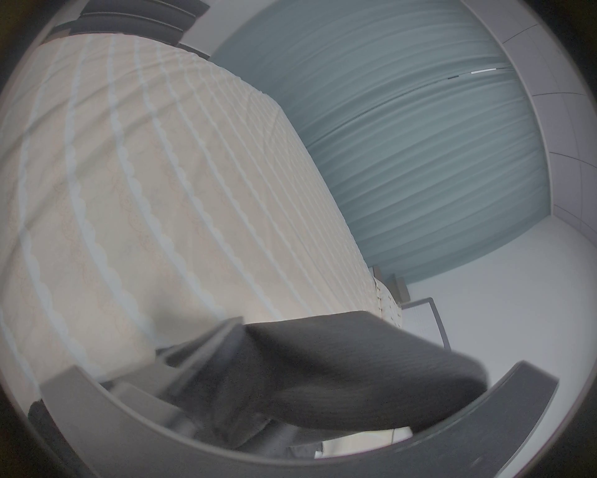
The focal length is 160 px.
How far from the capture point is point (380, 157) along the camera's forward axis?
3.780ft

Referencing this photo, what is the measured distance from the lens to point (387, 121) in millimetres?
1007

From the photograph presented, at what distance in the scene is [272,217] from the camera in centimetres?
37.9

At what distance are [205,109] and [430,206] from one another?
1.647 m

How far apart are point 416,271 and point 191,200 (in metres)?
1.952

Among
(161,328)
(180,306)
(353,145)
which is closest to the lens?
(161,328)

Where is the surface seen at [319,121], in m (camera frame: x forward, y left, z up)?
(1.168, -0.184, 0.987)

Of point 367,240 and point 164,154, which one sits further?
point 367,240

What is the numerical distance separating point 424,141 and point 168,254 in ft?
5.398

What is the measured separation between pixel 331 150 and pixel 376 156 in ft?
1.252

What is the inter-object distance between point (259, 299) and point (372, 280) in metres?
1.168

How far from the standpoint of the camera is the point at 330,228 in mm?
760

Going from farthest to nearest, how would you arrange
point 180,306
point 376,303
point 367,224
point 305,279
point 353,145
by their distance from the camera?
point 367,224 → point 353,145 → point 376,303 → point 305,279 → point 180,306

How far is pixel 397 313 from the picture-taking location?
1.158 metres

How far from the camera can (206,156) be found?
0.861 feet

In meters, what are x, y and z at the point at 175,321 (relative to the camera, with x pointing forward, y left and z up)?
(0.140, 0.136, -0.093)

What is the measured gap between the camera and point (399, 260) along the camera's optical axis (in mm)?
1481

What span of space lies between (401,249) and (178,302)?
1720 mm

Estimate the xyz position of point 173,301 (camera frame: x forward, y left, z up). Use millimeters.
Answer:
(148, 141, -71)

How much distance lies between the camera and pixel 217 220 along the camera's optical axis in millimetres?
243

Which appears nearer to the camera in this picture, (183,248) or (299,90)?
(183,248)

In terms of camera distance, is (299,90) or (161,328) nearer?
(161,328)

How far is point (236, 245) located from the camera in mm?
259
